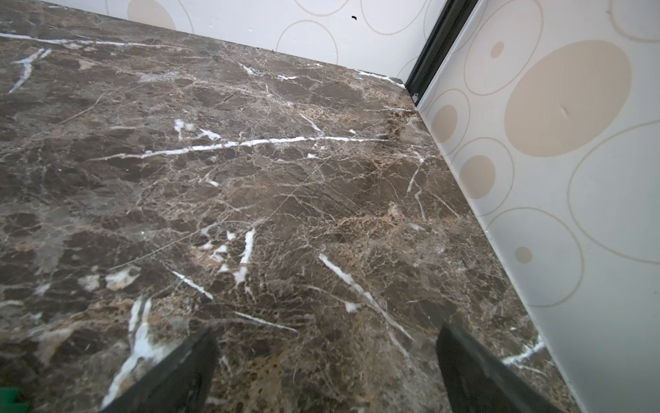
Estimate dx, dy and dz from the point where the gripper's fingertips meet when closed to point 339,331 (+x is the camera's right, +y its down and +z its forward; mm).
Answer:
(6, 28, 59)

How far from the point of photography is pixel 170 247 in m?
0.156

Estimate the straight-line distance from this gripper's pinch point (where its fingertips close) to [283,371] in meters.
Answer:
0.063

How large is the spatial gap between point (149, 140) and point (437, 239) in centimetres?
27.2

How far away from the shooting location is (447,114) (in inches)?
15.34

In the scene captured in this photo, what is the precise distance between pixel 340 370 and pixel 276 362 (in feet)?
0.130

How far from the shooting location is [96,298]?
5.16 inches

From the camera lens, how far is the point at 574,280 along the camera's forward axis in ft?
0.744

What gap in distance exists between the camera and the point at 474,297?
7.70 inches

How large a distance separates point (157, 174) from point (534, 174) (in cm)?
38.0

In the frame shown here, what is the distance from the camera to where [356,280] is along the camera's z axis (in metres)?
0.178

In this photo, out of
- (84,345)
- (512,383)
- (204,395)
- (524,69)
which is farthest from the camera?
(524,69)

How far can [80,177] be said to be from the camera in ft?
0.548

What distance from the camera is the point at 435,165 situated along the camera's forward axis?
0.286 meters

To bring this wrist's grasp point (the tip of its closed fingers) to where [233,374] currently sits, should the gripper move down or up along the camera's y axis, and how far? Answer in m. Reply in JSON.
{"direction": "down", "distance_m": 0.037}

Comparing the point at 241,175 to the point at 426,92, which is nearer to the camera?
the point at 241,175

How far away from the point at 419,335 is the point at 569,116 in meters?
0.261

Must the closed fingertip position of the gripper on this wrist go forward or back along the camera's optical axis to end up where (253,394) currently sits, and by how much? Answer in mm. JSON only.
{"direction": "forward", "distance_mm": 31}

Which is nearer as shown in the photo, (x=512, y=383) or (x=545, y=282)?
(x=512, y=383)

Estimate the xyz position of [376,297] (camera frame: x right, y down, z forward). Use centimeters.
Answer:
(3.5, 6.4, 17.4)

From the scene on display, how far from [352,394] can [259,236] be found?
114mm

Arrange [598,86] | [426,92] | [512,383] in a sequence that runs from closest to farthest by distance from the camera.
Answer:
[512,383] < [598,86] < [426,92]

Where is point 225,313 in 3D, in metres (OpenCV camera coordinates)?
(-0.065, 0.063, 0.143)

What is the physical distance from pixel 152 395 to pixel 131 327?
3.67 inches

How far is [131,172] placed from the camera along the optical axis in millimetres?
179

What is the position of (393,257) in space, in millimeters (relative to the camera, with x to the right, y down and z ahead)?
(55, 42, 197)

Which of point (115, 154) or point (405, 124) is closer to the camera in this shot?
point (115, 154)
